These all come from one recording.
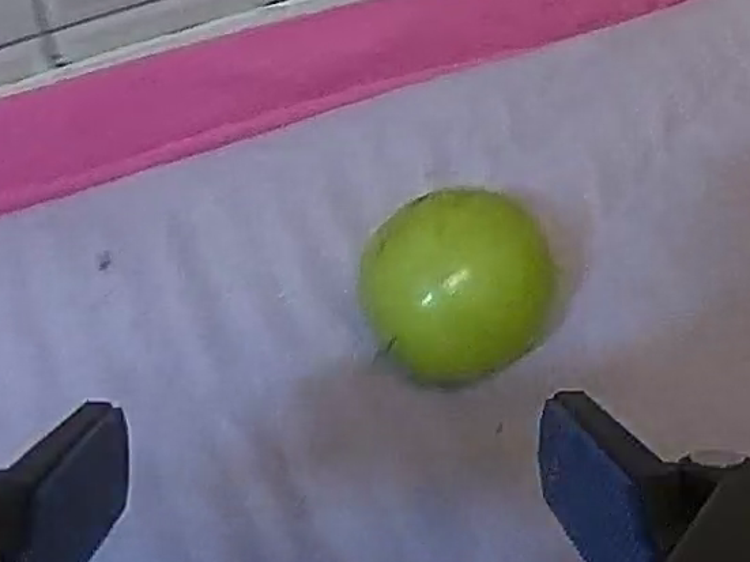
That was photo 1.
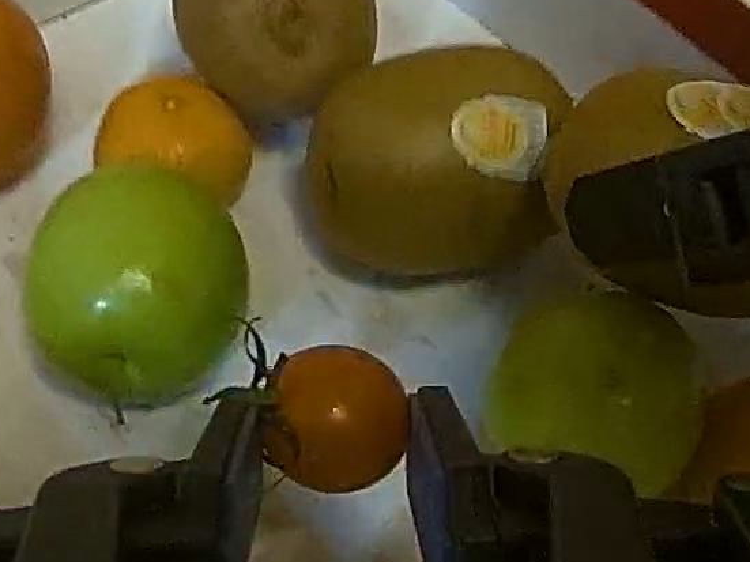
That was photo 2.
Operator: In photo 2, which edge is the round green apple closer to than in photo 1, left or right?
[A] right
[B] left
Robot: [B]
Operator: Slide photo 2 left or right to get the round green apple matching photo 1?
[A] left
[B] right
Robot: [B]
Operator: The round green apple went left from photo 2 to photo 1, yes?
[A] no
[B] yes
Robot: [A]
